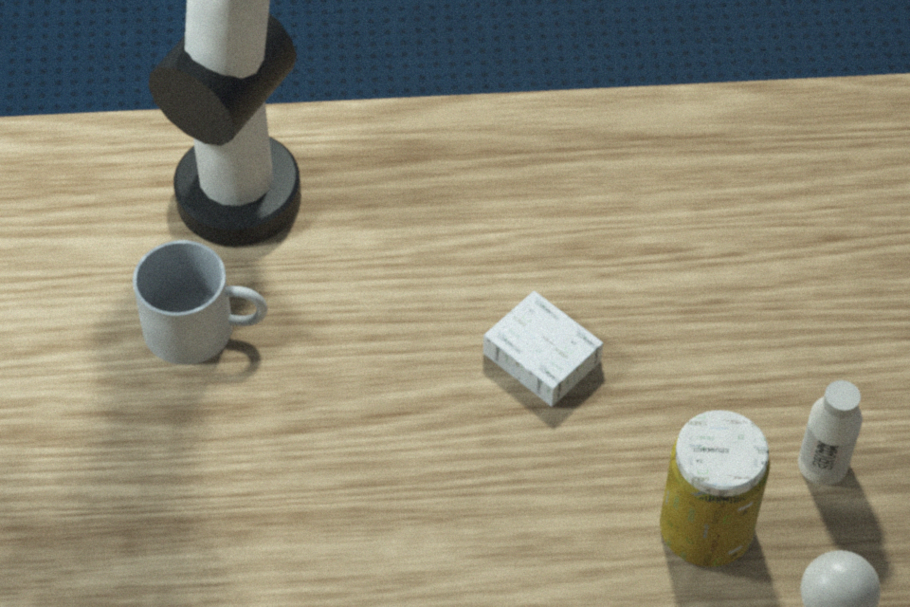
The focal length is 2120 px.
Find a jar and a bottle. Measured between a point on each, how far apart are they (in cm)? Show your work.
Jar: pixel (714, 488), depth ≈ 173.3 cm
Bottle: pixel (831, 434), depth ≈ 182.3 cm
Offset across the image ≈ 11.9 cm
Depth offset = 182.3 - 173.3 = 9.0 cm
Straight-line distance = √(offset across the image² + depth offset²) = √(11.9² + 9.0²) = 14.9 cm
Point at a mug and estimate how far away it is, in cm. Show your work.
Pixel: (188, 303)
Opposite edges: (151, 249), (223, 347)
Size in the image = √((223 - 151)² + (347 - 249)²) = 122 px
Real size ≈ 11.2 cm
Distance from the camera = focal length × real size / size in the image = 2120 × 11.2 / 122 = 194.6 cm
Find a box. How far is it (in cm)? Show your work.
Pixel: (542, 348)
Opposite edges: (504, 317), (581, 377)
Size in the image = √((581 - 504)² + (377 - 317)²) = 98 px
Real size ≈ 9.1 cm
Distance from the camera = focal length × real size / size in the image = 2120 × 9.1 / 98 = 196.9 cm
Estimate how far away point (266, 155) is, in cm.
199.6
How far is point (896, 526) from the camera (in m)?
1.865
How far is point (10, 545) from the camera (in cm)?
184.9
